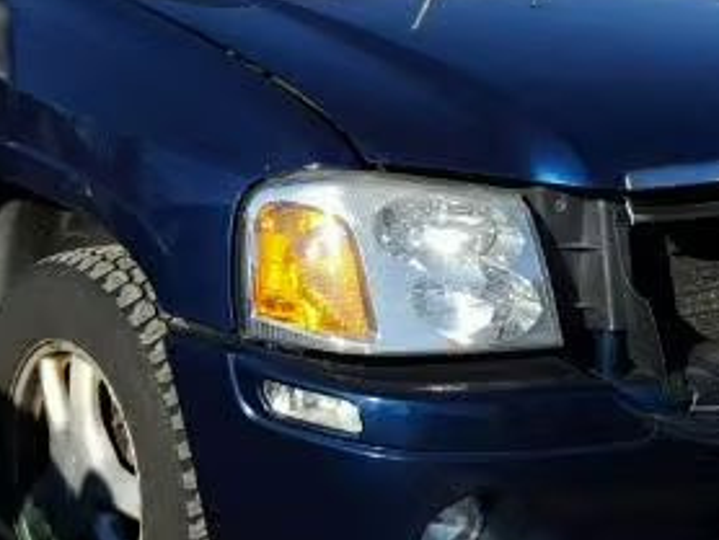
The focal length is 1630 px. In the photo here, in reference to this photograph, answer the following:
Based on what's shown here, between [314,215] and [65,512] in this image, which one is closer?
[314,215]

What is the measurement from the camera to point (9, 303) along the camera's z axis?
313cm

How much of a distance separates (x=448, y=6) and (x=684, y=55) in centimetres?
46

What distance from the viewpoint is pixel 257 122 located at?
8.58ft

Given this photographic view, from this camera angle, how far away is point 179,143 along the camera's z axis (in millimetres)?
2700

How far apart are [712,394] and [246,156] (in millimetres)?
841

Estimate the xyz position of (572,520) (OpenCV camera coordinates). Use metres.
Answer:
(0.33, 0.38, 2.54)

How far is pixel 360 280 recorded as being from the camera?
8.38 ft

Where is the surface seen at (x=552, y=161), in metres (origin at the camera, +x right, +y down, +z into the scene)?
(0.30, -0.17, 2.57)

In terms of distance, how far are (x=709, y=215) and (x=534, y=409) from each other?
1.60 feet

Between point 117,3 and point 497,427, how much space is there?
3.56 ft

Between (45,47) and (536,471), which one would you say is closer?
(536,471)

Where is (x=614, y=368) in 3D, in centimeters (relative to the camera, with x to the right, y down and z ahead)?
(41, 16, 264)

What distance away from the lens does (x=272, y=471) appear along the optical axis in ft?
8.39

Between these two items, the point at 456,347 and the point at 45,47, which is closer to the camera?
the point at 456,347

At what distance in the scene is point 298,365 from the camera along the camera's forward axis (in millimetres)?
2547

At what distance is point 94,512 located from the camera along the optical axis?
122 inches

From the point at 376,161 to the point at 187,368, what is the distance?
0.46 m

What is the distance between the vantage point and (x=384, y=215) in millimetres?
2561

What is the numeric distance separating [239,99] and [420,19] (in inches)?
19.4

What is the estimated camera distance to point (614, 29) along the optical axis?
3091 millimetres
